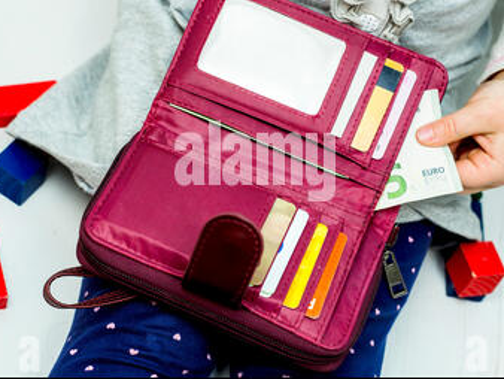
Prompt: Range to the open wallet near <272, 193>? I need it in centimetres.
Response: 67.8 centimetres

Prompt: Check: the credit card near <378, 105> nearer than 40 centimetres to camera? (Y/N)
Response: N

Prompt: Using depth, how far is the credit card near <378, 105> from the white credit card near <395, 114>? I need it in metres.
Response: 0.012 metres

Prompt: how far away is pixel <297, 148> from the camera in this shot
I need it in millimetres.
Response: 680 millimetres

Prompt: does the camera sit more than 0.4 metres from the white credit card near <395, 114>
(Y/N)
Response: Y

